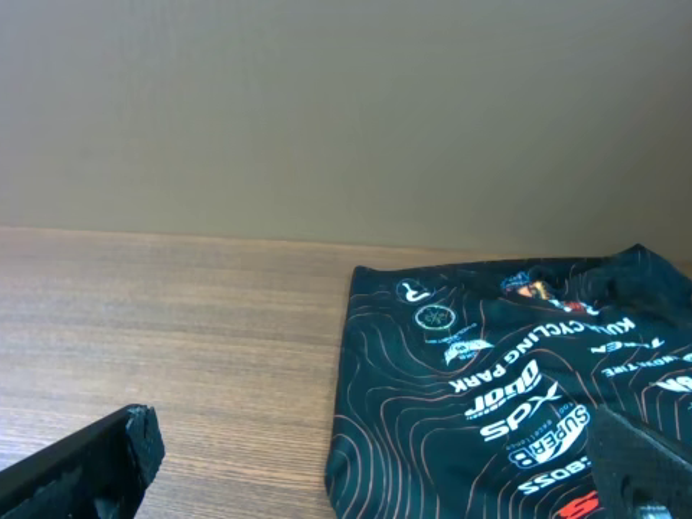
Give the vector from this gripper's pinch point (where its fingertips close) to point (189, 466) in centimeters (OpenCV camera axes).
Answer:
(-11.0, 10.4, 22.4)

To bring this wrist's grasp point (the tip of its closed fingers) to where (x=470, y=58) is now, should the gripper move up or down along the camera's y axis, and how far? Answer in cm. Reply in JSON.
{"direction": "up", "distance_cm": 25.9}

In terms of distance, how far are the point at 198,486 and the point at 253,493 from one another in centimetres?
3.6

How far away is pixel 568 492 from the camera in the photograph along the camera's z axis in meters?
0.27

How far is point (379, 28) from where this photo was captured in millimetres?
514

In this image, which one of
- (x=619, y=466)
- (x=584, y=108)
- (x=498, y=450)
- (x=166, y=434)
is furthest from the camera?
(x=584, y=108)

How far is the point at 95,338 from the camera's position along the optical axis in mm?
457

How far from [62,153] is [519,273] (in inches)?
24.36

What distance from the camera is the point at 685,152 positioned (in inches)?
20.42

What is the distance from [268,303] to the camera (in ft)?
1.67

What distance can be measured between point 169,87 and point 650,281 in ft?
2.00

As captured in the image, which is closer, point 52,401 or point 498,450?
point 498,450

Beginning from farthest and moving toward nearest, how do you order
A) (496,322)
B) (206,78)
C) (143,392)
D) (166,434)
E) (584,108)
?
(206,78) > (584,108) > (496,322) > (143,392) > (166,434)

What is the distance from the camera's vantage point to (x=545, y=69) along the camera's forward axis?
0.51 metres

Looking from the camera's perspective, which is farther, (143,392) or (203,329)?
(203,329)

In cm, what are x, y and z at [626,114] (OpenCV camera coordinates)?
(32.0, -16.6, 51.1)

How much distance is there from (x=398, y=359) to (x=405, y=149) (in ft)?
0.92

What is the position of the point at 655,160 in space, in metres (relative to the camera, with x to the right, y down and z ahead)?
(0.367, -0.117, 0.529)

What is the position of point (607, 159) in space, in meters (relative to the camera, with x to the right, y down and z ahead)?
(0.312, -0.120, 0.537)

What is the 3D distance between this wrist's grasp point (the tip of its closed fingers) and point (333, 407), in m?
0.28

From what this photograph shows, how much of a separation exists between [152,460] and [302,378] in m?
0.30

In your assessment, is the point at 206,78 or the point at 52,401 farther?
the point at 206,78

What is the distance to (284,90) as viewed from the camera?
0.56 meters

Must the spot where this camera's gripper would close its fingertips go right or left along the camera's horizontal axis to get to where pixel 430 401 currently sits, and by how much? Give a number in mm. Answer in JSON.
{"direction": "right", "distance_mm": 60}

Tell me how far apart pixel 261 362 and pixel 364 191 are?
27.8cm

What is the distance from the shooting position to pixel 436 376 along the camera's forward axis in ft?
1.26

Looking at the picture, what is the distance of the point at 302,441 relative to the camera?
335 millimetres
